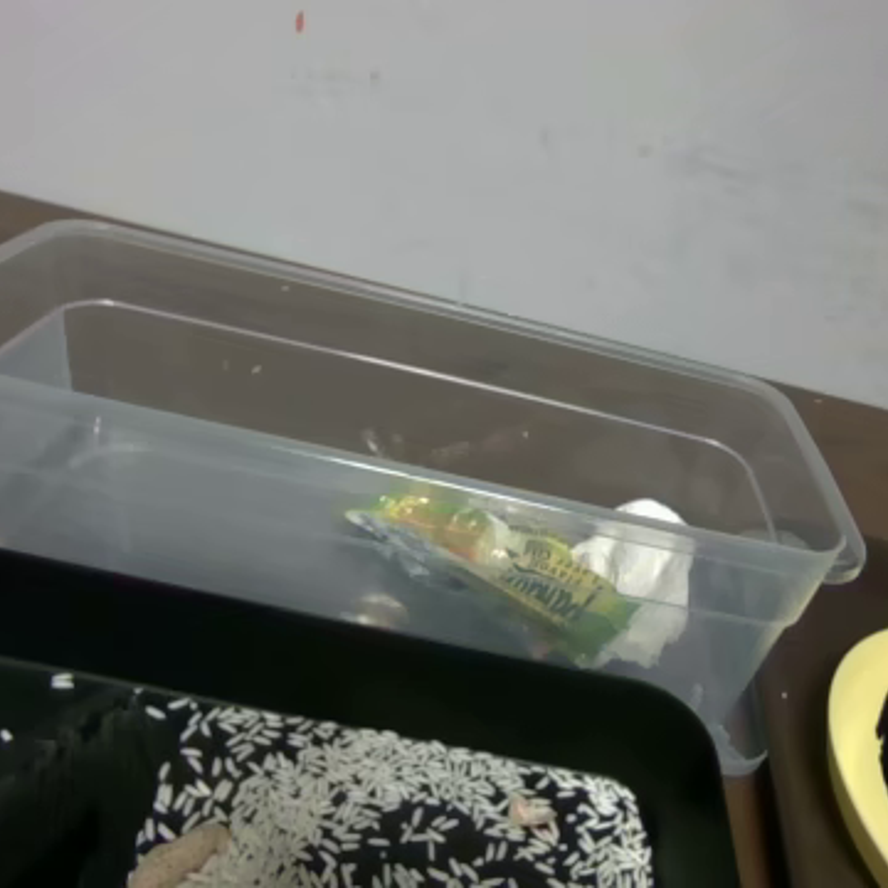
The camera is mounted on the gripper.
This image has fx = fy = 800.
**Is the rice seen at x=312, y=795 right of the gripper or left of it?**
Left.

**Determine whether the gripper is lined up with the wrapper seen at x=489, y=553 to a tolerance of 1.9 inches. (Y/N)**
N.

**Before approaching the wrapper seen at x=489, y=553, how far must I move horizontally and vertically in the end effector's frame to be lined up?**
Left by 0.3 inches, down by 2.7 inches.

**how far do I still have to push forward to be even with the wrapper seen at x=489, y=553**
~5.5 inches.

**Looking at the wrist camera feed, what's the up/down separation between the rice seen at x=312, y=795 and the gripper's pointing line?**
Down by 5.4 inches.

